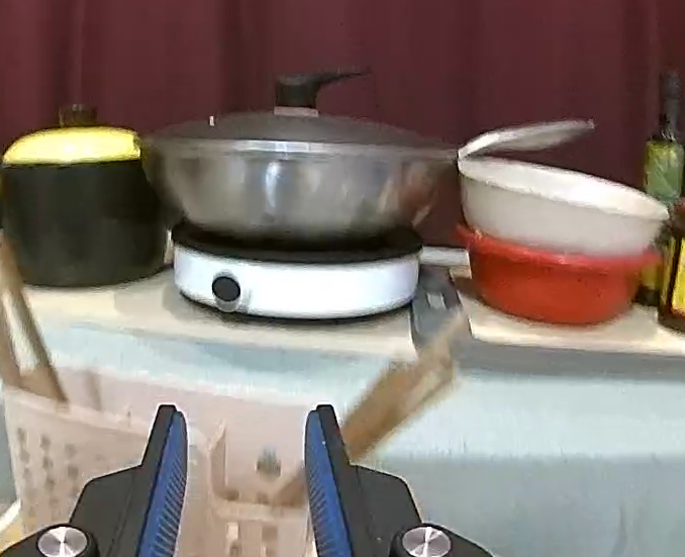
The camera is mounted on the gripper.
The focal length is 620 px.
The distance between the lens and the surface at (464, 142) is 37.4 in.
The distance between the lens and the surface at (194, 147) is 20.1 in.
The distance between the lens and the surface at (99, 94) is 39.4 in.
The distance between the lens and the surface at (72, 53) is 39.2 in.
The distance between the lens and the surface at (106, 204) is 24.8 in.
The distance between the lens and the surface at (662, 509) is 17.3 in.
